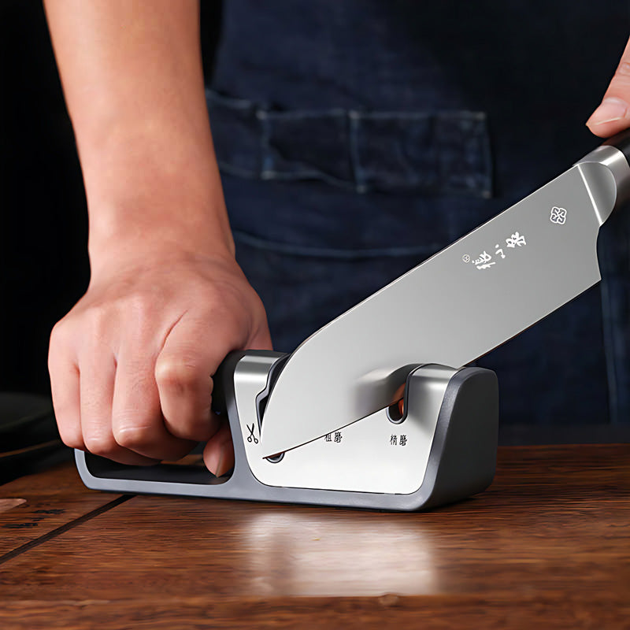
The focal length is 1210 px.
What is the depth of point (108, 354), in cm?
58.3
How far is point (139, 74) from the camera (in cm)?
69.3
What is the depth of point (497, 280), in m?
0.53
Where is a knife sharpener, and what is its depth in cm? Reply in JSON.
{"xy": [346, 454], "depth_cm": 53.1}
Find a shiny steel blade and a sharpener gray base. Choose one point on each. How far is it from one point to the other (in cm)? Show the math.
Shiny steel blade: at (450, 304), depth ≈ 52.4 cm
Sharpener gray base: at (437, 486), depth ≈ 50.9 cm
Gap in the image plane ≈ 7.7 cm
Depth gap = 52.4 - 50.9 = 1.5 cm
Straight-line distance = √(gap in the image plane² + depth gap²) = √(7.7² + 1.5²) = 7.8 cm
